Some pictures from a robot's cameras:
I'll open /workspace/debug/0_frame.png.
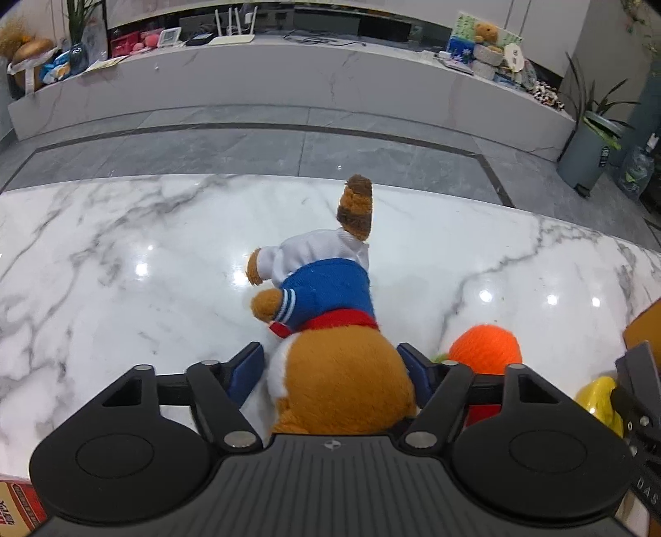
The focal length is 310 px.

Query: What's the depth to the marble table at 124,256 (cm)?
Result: Approximately 18.8 cm.
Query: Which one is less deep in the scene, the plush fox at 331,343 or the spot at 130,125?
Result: The plush fox at 331,343 is nearer the lens.
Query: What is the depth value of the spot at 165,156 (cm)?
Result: Maybe 92.4 cm.
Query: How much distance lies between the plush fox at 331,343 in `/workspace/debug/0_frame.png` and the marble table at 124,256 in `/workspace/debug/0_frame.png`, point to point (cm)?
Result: About 17.4 cm.
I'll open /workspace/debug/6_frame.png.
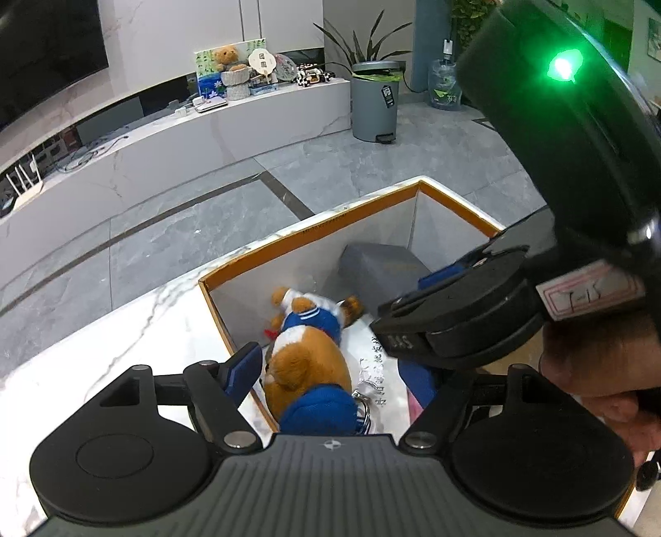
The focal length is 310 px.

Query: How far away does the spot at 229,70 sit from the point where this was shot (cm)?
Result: 116.8 cm.
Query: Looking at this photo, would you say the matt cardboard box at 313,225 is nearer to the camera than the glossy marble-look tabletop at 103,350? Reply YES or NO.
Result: YES
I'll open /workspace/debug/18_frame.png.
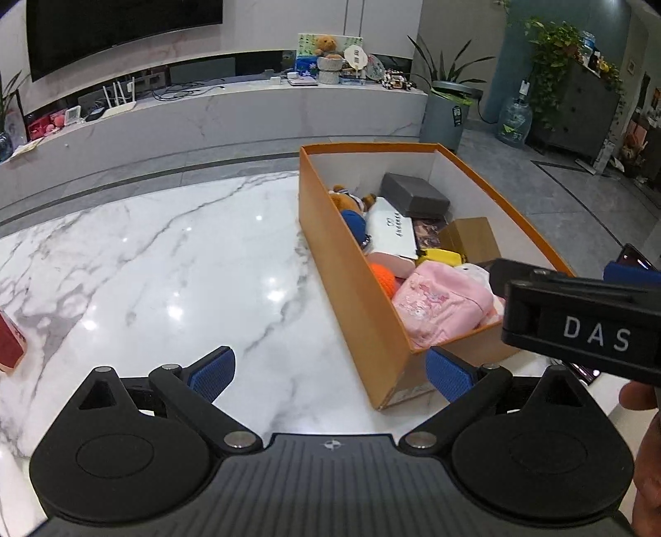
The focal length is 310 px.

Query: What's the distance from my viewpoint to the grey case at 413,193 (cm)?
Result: About 38.0 cm from the camera.
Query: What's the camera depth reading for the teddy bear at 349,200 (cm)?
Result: Maybe 34.1 cm.
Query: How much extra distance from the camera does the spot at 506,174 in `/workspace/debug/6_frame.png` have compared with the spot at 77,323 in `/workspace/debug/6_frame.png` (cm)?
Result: I'd say 54.8 cm.
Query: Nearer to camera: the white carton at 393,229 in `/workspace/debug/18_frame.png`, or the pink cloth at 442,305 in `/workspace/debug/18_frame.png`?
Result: The pink cloth, it seems.
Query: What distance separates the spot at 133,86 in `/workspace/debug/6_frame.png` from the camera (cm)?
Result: Maybe 104.0 cm.
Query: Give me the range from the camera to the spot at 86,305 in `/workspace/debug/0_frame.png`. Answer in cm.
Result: The spot at 86,305 in `/workspace/debug/0_frame.png` sits about 16.1 cm away.
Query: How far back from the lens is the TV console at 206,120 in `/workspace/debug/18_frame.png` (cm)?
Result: About 134.1 cm.
